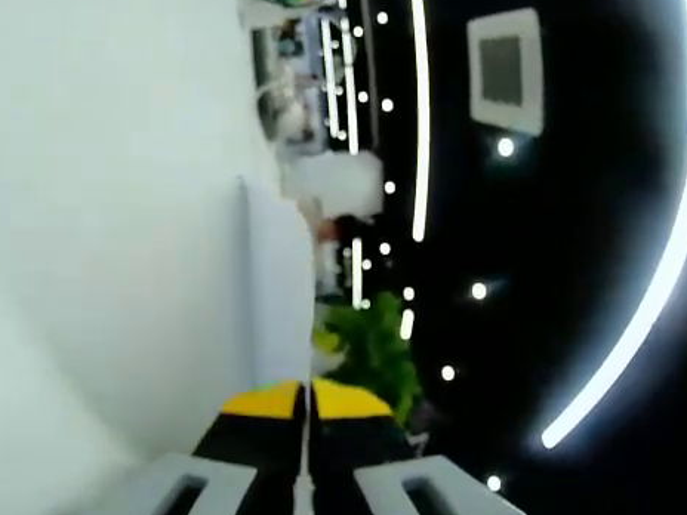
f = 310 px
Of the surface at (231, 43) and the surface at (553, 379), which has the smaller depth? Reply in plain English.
That's the surface at (231, 43).
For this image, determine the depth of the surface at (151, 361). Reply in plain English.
The camera is 3.3 inches from the surface at (151, 361).
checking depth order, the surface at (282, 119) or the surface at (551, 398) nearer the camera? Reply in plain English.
The surface at (282, 119), by the look of it.
